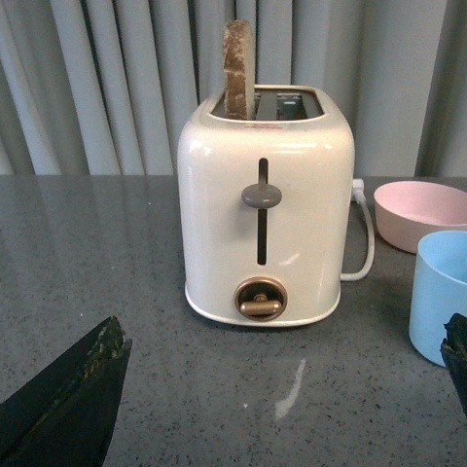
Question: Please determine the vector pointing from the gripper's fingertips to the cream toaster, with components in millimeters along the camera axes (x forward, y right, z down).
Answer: [143, 6, -57]

